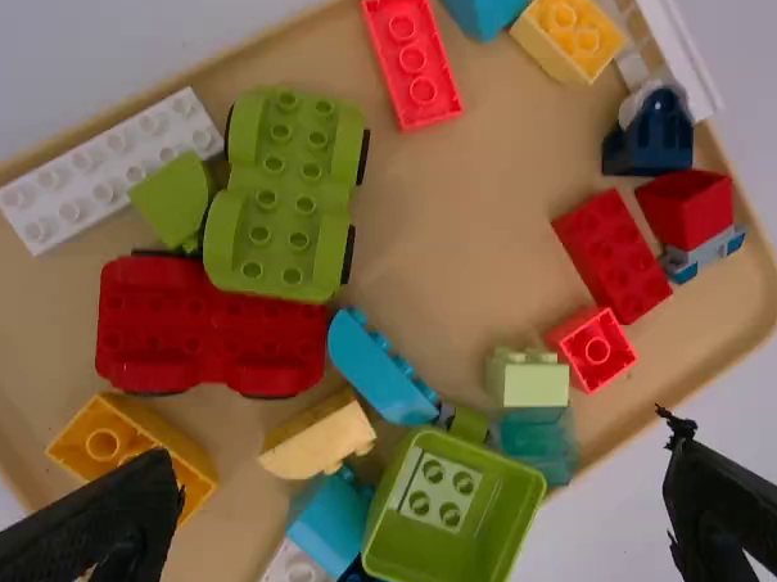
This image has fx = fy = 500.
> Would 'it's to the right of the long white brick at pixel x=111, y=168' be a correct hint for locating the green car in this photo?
yes
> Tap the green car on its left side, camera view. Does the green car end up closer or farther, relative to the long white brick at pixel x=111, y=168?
farther
